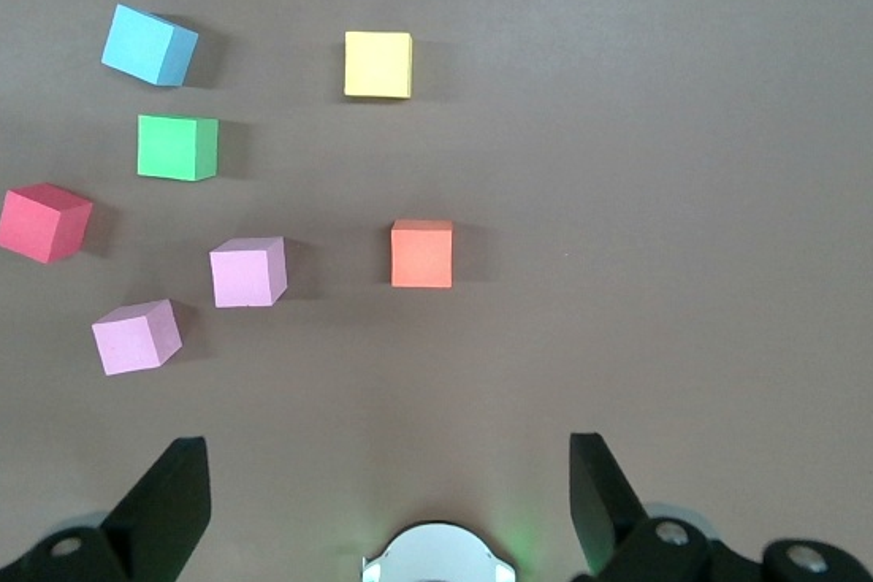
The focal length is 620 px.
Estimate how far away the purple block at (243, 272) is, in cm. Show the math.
Actual size ≈ 7.5 cm
Endpoints: (212, 274), (285, 270)
Apparent size = √((285 − 212)² + (274 − 270)²) = 73 px
Distance = focal length × actual size / apparent size = 620 × 7.5 / 73 = 63.7 cm
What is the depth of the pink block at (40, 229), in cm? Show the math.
Actual size ≈ 8.2 cm
Endpoints: (33, 258), (53, 186)
Apparent size = √((53 − 33)² + (258 − 186)²) = 75 px
Distance = focal length × actual size / apparent size = 620 × 8.2 / 75 = 67.8 cm
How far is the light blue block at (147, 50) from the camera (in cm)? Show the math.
Actual size ≈ 6.2 cm
Endpoints: (138, 77), (159, 17)
Apparent size = √((159 − 138)² + (77 − 17)²) = 64 px
Distance = focal length × actual size / apparent size = 620 × 6.2 / 64 = 60.1 cm
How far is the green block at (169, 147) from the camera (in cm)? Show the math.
Actual size ≈ 7.5 cm
Endpoints: (138, 147), (216, 147)
Apparent size = 216 − 138 = 78 px
Distance = focal length × actual size / apparent size = 620 × 7.5 / 78 = 59.6 cm
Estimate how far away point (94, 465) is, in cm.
75.1
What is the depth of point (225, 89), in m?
0.660
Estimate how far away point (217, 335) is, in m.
0.714
